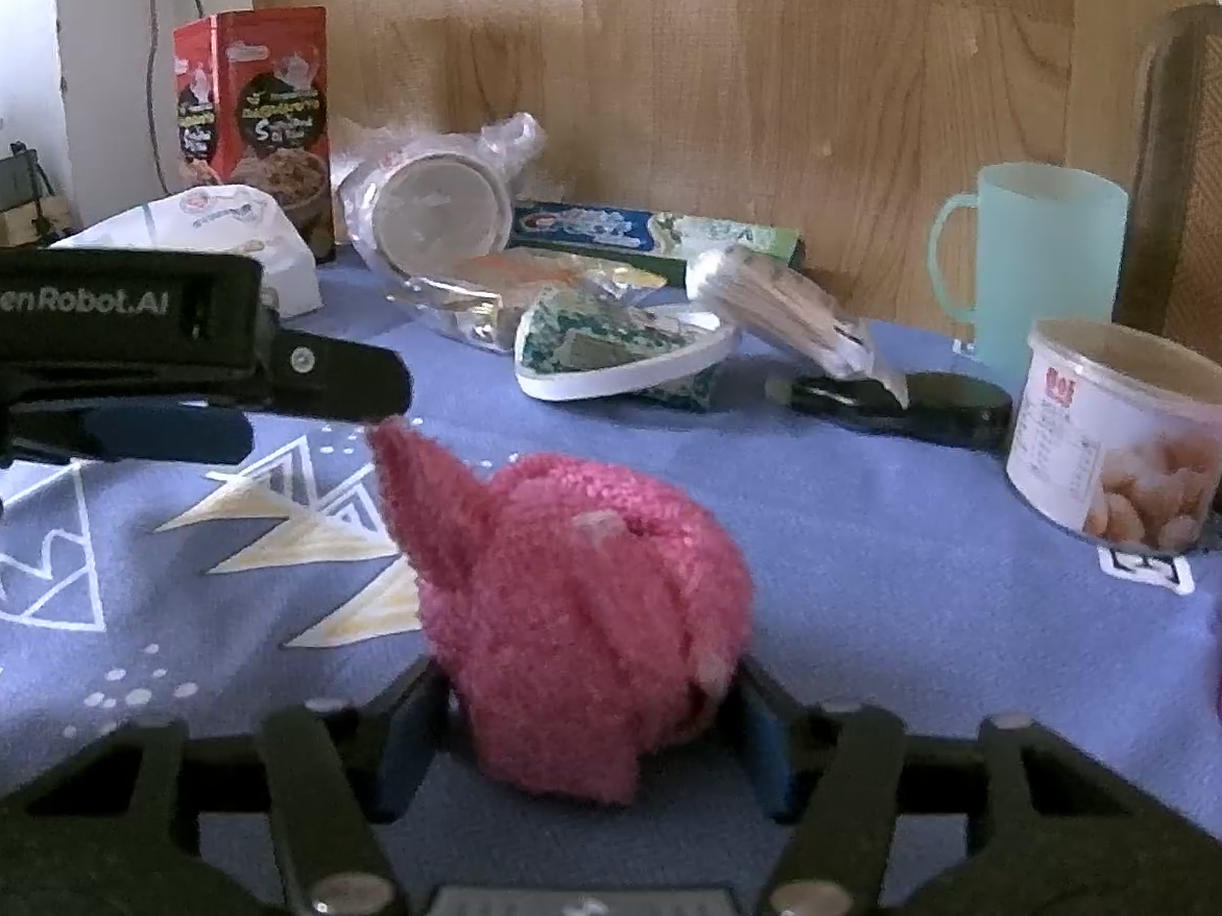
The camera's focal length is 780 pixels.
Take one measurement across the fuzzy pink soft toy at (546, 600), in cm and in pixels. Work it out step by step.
Physical size: about 6.0 cm
Endpoints: (510, 784), (575, 458)
Size in pixels = sqrt((575 - 510)^2 + (784 - 458)^2) = 332 px
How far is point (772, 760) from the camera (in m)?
0.10
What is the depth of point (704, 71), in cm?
43.9
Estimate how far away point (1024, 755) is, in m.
0.08
